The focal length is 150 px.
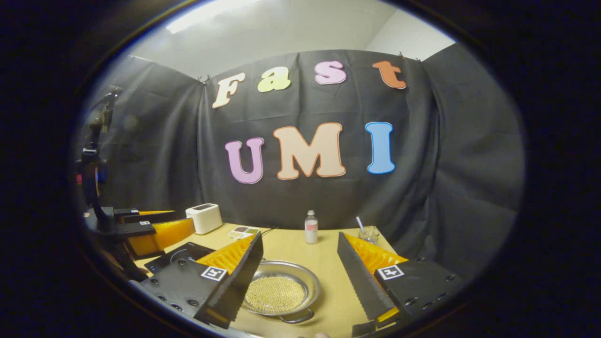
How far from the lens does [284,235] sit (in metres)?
0.77

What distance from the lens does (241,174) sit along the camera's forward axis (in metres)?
0.90

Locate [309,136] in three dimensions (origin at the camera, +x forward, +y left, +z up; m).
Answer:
(0.797, -0.047, 0.226)

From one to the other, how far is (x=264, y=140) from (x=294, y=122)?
0.21 metres

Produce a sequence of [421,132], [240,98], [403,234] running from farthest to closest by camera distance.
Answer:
[240,98] > [403,234] > [421,132]

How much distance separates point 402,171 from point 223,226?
1.15m

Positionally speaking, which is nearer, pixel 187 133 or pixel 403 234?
pixel 403 234

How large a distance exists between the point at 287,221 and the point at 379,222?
566 millimetres

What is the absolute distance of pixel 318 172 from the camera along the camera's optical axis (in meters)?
0.81

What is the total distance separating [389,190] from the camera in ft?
2.45

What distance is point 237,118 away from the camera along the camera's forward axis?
34.09 inches

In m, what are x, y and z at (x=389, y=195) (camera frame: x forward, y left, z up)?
(0.749, -0.508, -0.148)

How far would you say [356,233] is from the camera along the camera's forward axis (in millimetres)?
730

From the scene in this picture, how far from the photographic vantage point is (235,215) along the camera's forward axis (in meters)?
0.94

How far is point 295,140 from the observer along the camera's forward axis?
81.1 centimetres

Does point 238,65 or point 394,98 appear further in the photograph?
point 238,65

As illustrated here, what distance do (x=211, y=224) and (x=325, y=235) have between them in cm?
66.7

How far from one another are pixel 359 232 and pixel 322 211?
0.893 ft

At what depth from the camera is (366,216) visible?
792 mm

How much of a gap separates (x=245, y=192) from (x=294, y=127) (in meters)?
0.54

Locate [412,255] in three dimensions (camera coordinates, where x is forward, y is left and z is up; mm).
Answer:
(731, -838, -704)

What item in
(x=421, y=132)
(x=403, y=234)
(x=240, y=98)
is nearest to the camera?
(x=421, y=132)
